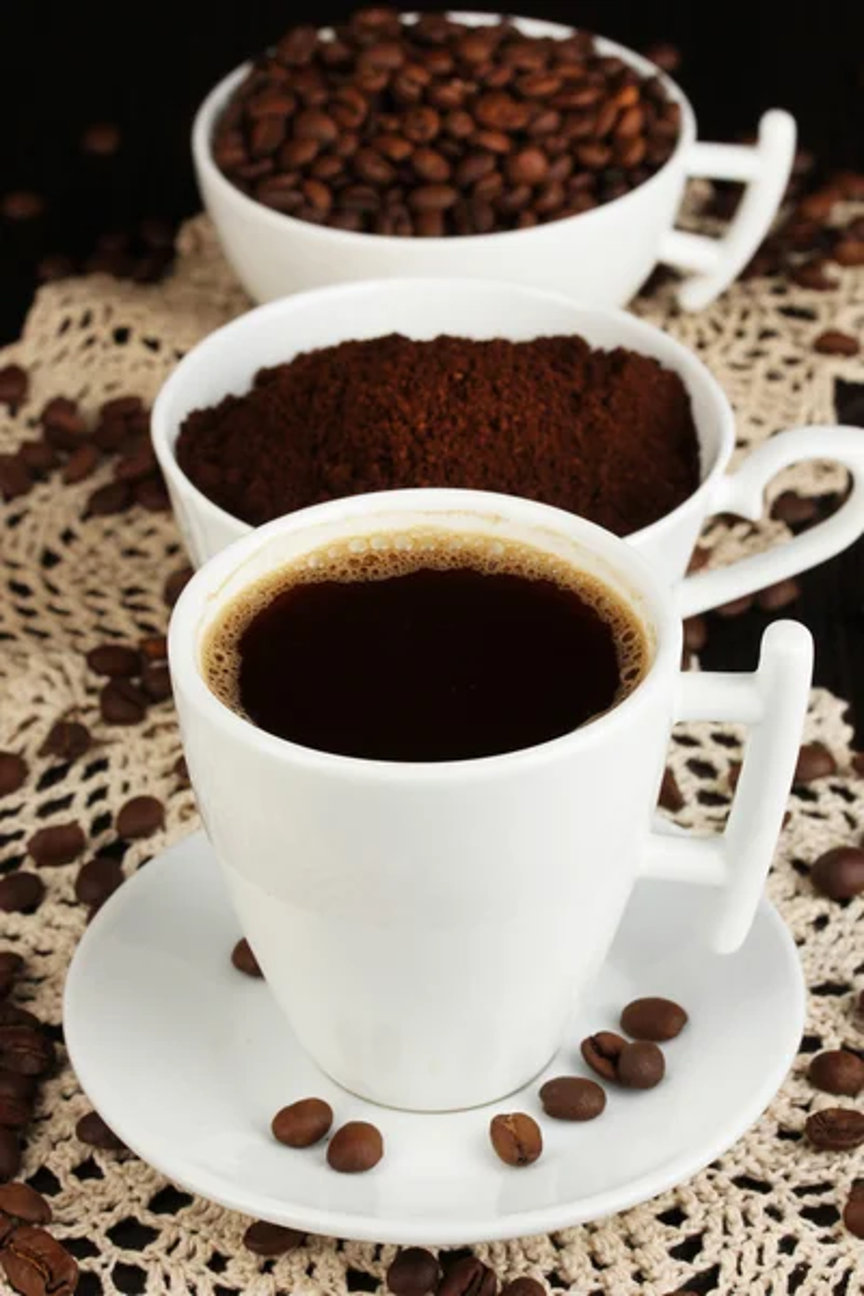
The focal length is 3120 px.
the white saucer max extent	5.2 inches
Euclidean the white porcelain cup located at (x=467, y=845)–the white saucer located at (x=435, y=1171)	2.8 inches
